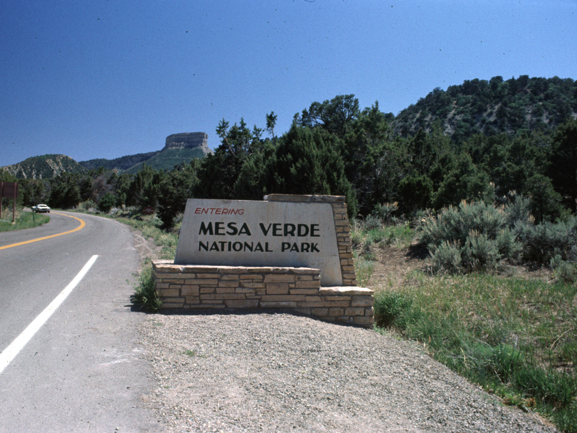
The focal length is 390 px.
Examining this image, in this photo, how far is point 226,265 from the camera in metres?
6.07

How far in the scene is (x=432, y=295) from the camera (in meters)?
7.52

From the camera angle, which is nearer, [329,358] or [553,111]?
[329,358]

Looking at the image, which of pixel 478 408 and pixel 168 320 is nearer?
pixel 478 408

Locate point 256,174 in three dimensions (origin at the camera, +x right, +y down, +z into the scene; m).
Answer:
(-1.80, -2.35, 21.33)

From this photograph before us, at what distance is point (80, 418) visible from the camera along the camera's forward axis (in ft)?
9.25

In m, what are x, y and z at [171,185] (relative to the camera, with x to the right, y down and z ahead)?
(-9.63, -2.57, 31.72)

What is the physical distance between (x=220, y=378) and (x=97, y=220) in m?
45.3

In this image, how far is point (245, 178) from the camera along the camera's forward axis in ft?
69.7

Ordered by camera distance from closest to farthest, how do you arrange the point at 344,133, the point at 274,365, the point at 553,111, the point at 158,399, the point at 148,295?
the point at 158,399 < the point at 274,365 < the point at 148,295 < the point at 344,133 < the point at 553,111

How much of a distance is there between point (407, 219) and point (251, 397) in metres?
17.9

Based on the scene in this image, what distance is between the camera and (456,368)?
462cm

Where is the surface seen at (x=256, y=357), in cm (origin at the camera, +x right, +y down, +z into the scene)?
(-34, 150, 411)

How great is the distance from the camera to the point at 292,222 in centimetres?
638

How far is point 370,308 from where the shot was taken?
594 cm

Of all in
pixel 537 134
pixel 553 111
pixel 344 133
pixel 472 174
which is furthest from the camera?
pixel 553 111

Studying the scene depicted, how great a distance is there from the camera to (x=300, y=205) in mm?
6461

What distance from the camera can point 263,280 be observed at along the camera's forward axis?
575 centimetres

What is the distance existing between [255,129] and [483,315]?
78.3ft

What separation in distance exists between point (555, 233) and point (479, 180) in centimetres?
724

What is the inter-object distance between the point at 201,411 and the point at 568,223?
11.4 metres

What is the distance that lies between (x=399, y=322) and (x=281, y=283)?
213 cm

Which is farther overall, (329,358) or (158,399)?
(329,358)
